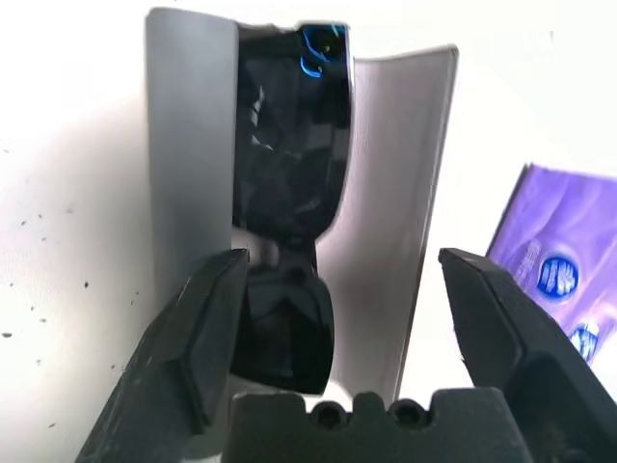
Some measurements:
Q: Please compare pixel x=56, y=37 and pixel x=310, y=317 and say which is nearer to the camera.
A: pixel x=56, y=37
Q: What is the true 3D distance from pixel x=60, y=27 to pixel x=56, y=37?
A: 0.3cm
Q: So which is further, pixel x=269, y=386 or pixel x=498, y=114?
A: pixel x=498, y=114
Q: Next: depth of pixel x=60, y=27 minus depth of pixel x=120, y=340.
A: -3.4cm
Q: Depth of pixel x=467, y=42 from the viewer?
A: 18.4cm
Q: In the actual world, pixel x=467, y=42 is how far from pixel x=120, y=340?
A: 20.3cm
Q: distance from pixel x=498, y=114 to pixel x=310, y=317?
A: 15.9cm
